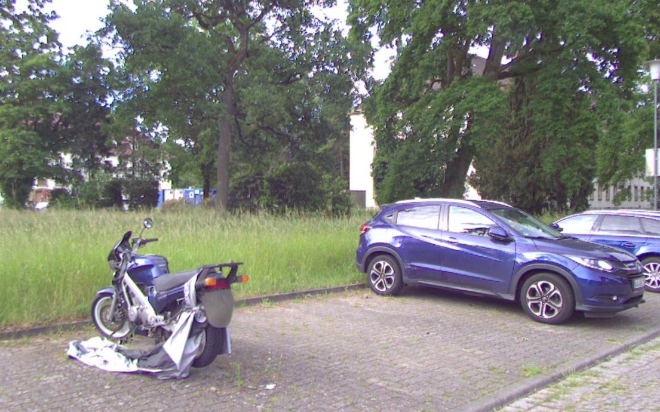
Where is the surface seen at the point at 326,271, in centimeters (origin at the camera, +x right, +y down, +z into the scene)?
(-8, 113, 1071)

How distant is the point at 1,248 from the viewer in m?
7.27

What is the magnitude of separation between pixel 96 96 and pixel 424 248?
4460 cm

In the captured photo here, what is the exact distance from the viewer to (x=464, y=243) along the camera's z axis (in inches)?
358

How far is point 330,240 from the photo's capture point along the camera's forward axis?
38.0 ft

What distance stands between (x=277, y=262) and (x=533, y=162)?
1600 inches

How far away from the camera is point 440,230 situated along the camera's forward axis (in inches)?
371

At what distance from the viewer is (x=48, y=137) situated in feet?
154

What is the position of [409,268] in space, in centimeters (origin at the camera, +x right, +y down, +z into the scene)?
(123, 95, 967)

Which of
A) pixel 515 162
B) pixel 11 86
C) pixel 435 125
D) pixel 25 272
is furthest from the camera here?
pixel 515 162

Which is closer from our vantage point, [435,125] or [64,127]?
[435,125]

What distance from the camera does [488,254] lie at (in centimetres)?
881

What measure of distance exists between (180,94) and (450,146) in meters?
12.6

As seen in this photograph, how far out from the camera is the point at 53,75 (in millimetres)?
44752

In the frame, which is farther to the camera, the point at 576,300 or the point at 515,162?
the point at 515,162

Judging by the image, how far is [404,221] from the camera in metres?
10.1

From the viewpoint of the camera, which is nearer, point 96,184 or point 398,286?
point 398,286

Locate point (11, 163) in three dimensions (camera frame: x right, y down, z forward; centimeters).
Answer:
(-2421, -311, 4240)

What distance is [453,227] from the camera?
1097 cm

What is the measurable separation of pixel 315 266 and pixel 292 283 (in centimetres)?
125

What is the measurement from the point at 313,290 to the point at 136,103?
1884cm

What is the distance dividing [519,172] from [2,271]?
149ft

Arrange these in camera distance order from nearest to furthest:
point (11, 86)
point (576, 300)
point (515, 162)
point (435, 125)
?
point (576, 300) < point (435, 125) < point (11, 86) < point (515, 162)
